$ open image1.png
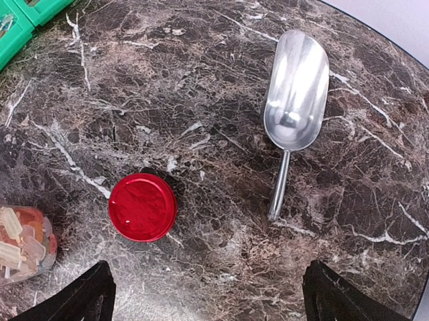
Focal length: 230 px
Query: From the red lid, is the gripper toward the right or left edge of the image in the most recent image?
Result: right
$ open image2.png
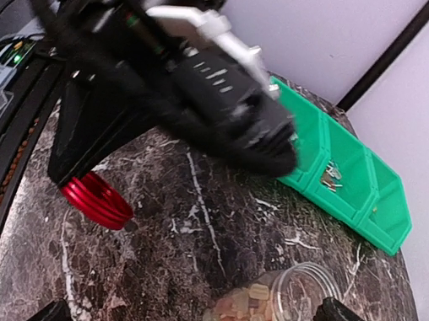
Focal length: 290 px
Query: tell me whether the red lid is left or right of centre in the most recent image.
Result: left
